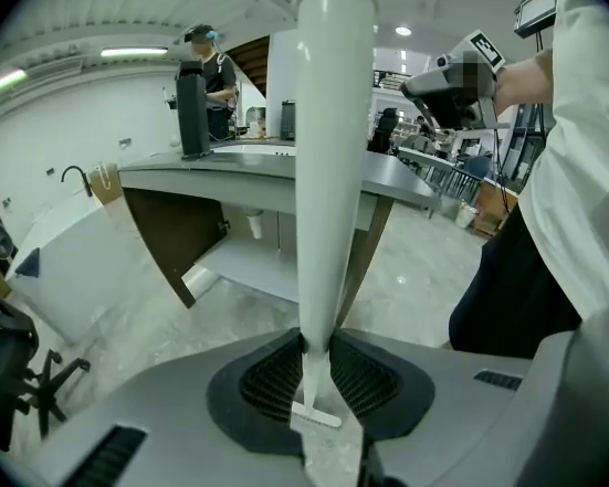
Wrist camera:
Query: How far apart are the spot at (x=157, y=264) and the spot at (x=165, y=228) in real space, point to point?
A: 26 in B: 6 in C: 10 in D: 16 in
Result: B
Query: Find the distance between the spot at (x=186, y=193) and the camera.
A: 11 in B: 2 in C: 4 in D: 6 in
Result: A
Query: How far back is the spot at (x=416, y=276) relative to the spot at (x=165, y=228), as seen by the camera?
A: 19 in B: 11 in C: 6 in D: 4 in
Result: A
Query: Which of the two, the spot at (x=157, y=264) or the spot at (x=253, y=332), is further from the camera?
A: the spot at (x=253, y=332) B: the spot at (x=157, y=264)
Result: A
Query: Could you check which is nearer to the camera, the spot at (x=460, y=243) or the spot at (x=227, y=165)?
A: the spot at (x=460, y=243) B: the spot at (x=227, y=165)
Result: B
